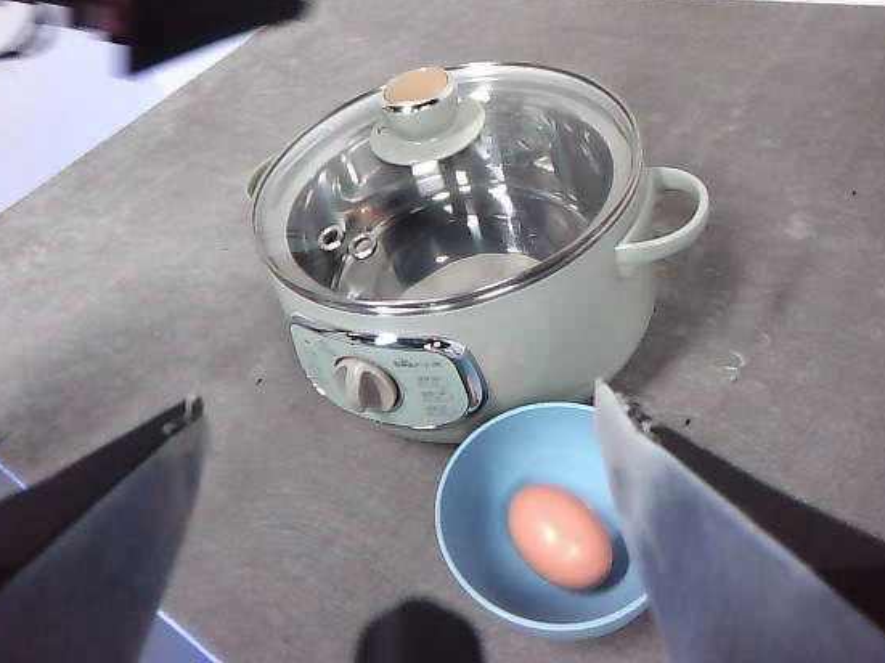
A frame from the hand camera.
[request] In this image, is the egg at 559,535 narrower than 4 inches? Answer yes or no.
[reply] yes
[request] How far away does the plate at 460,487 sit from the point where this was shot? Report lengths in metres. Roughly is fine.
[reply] 0.38
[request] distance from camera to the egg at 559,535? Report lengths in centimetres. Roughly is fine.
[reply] 36
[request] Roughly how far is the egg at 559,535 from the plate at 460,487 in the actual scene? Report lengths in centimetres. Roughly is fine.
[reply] 6
